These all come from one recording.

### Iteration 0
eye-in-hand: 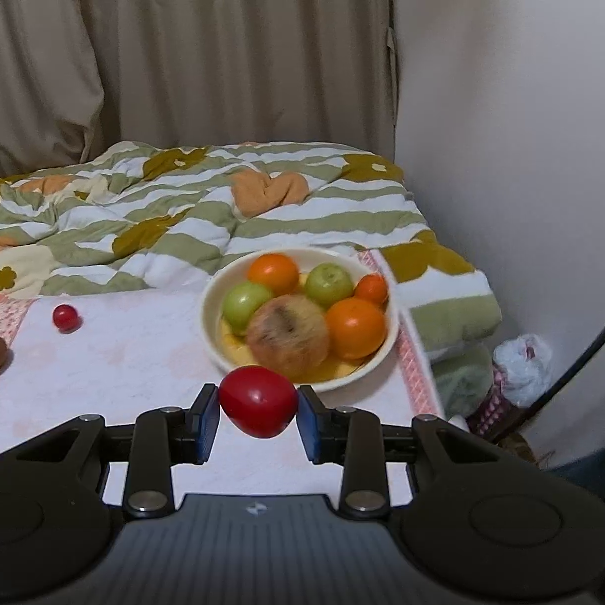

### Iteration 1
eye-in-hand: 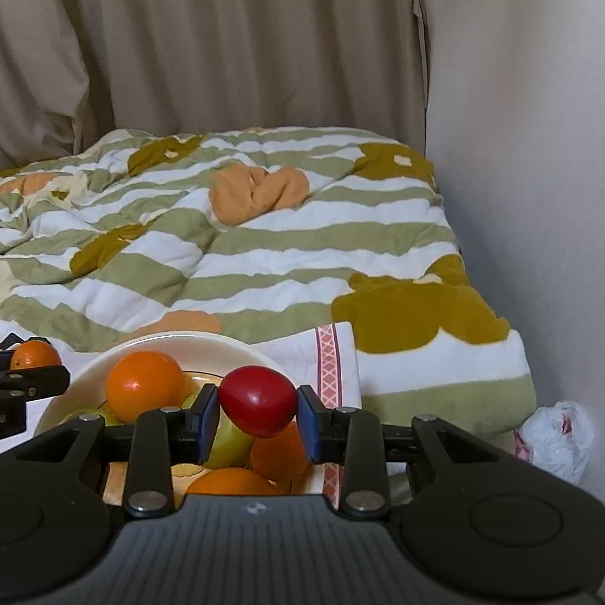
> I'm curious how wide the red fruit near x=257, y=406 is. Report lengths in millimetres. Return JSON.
{"answer_mm": 29}
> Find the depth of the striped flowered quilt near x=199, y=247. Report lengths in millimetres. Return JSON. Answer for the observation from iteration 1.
{"answer_mm": 694}
